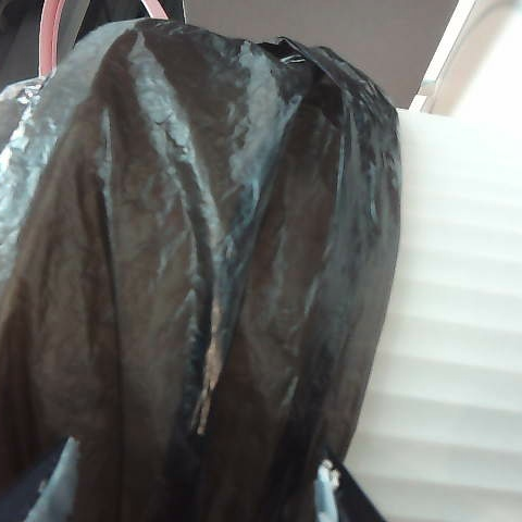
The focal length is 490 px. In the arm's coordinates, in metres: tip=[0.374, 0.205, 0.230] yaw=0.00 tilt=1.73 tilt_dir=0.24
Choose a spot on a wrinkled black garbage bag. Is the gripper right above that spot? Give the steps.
Wrinkled black garbage bag: pixel (168, 303)
Where the gripper would land: (194, 451)
Gap right in the picture ≈ 0.023 m (measured in the arm's xy plane; from this camera angle, the point appears left of the landing spot)
Gap up in the picture ≈ -0.014 m (measured in the arm's xy plane; from this camera angle, the point appears above the landing spot)
Picture right, in the arm's axes = (cos(yaw), sin(yaw)) = (cos(0.00), sin(0.00)) = (1.000, 0.000)
Picture up, in the arm's axes = (-sin(yaw), cos(yaw)) = (0.000, 1.000)
Move = gap right × picture right + gap up × picture up = 0.023 × (1.000, 0.000) + (-0.014) × (0.000, 1.000) = (0.023, -0.014) m
Target = tip + move = (0.374, 0.205) + (0.023, -0.014) = (0.397, 0.191) m
Distance to move = √(0.023² + (-0.014)²) = 0.027 m
Lined up (within 0.02 m)? 0.027 ≥ 0.02, so no
